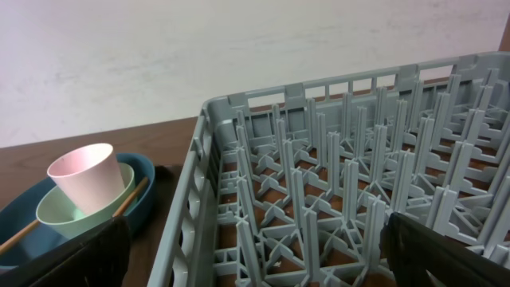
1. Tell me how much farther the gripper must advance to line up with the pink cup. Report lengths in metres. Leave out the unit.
0.188
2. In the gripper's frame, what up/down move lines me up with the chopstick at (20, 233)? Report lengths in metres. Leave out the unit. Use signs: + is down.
0.146
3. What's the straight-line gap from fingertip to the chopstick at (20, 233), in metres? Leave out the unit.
0.338
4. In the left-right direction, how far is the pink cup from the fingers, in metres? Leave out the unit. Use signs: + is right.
-0.200
